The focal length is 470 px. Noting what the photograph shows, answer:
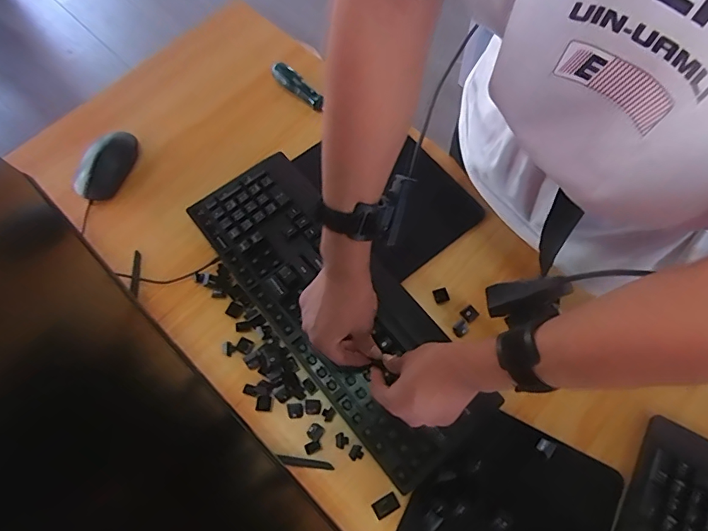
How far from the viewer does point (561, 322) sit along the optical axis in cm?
35.9

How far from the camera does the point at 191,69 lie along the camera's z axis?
73.9cm

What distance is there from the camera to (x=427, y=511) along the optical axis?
1.605 ft

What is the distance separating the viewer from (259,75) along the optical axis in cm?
74.2

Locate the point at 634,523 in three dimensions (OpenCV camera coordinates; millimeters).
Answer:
(281, 258, 460)

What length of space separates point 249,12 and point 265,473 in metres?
0.700

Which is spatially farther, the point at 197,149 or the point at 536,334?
the point at 197,149

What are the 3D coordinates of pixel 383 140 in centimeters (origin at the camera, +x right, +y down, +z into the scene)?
(2.5, -10.4, 39.3)

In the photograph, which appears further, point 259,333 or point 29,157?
point 29,157

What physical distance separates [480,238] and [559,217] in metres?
0.183

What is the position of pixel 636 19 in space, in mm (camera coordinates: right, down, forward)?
(144, -125, 233)

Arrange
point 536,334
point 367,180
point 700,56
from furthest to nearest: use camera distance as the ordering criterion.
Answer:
1. point 367,180
2. point 536,334
3. point 700,56

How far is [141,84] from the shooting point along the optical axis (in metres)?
0.738

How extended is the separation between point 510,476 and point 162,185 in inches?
22.70

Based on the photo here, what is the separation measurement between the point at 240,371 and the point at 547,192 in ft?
1.310

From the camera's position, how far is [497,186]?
0.514 m

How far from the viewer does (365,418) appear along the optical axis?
0.528 metres

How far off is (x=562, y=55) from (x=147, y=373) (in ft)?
1.745

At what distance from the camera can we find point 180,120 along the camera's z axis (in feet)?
2.338

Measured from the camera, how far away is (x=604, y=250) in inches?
18.56

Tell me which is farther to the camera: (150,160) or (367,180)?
(150,160)

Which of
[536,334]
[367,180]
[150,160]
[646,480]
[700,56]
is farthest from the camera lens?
[150,160]

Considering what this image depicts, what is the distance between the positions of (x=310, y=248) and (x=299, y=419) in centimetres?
20.4
